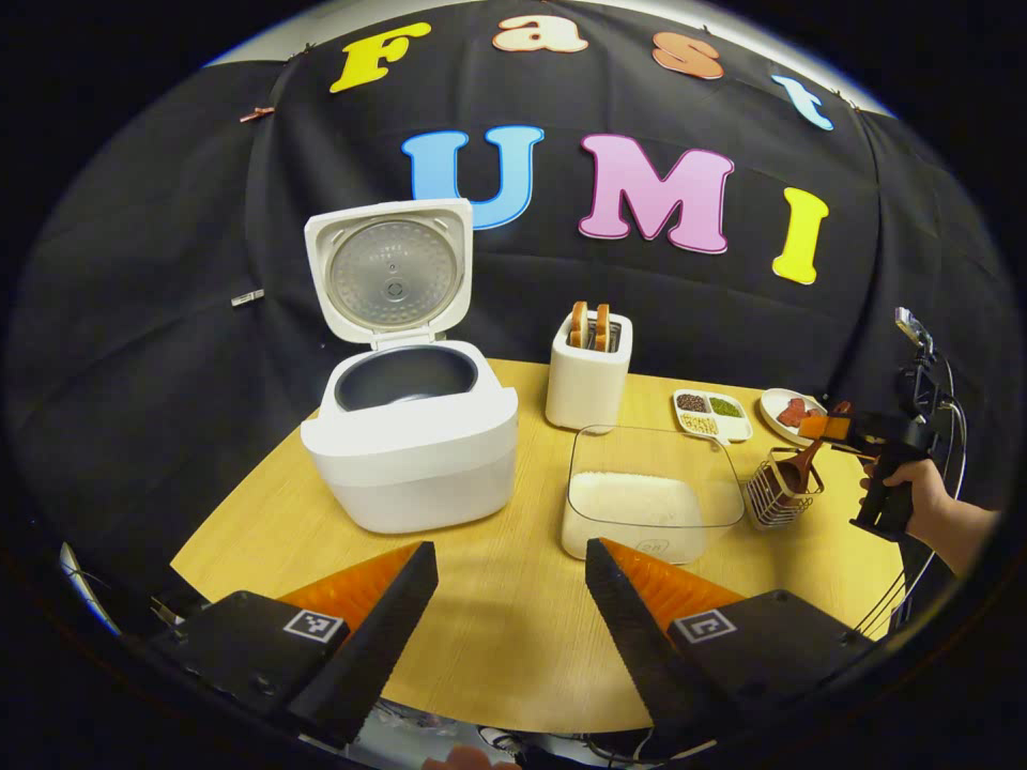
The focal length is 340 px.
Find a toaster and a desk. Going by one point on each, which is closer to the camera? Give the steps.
Toaster: pixel (588, 369), depth ≈ 48.9 cm
Desk: pixel (505, 631), depth ≈ 27.4 cm
Comparison: 27.4 < 48.9
Closer to the camera: desk
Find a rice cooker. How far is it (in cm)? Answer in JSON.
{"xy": [411, 428], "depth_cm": 30.0}
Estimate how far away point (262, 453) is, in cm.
84.0
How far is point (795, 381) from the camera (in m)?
0.704
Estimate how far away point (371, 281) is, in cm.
45.3
